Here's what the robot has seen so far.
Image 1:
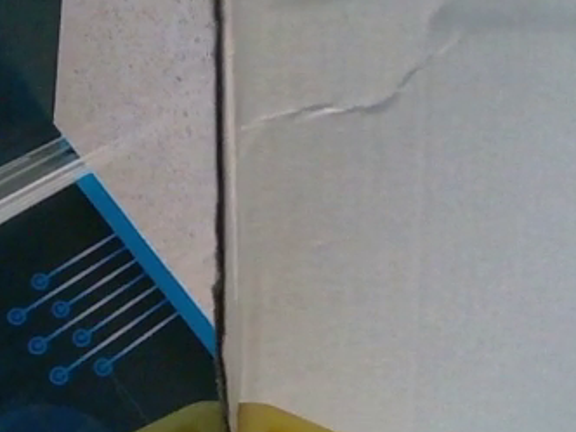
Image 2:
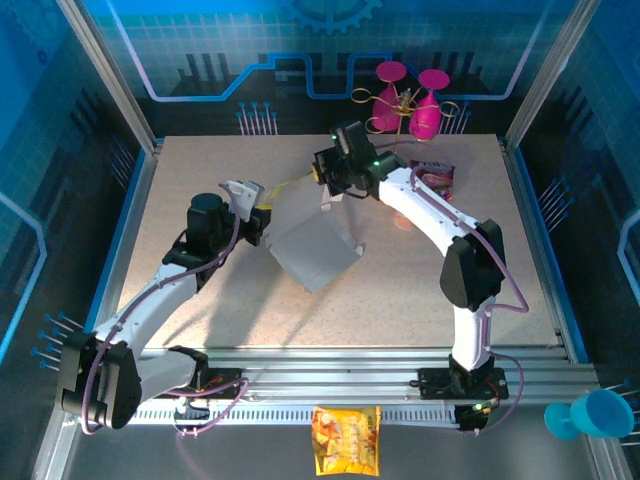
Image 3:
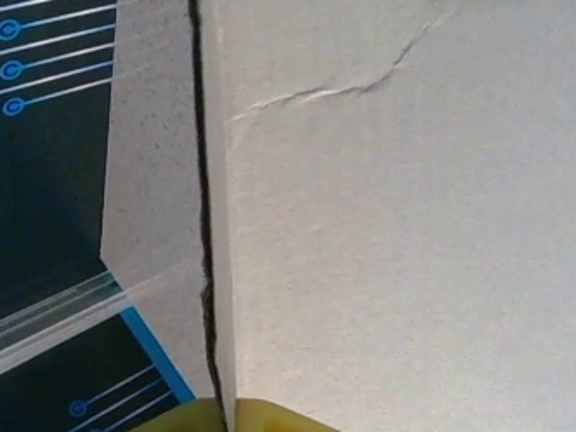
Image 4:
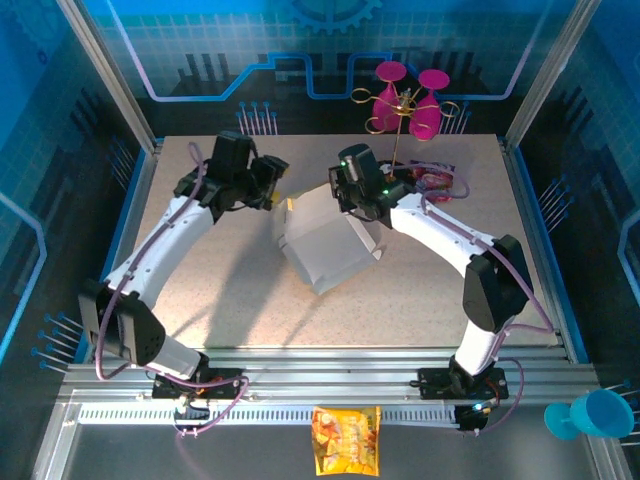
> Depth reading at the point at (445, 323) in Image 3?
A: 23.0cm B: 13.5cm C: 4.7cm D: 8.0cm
B
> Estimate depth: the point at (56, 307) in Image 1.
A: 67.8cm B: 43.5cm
A
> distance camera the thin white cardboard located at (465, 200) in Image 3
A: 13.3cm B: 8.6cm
A
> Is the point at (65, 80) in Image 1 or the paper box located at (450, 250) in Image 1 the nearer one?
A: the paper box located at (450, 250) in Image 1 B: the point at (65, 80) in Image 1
A
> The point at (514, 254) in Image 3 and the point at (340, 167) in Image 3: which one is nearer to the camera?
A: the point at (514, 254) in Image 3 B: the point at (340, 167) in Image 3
B
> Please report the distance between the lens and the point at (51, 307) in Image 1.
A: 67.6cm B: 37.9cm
A
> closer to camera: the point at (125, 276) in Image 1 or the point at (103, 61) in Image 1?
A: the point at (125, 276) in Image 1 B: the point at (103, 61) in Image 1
B
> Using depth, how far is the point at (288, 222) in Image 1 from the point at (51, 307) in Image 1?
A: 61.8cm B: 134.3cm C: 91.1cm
A
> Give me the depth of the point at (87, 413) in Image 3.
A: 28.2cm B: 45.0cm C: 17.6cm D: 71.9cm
D
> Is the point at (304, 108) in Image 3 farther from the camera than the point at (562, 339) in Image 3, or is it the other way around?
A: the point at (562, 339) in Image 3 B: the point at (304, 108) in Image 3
A
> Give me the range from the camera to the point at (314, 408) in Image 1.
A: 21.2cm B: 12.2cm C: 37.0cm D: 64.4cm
B
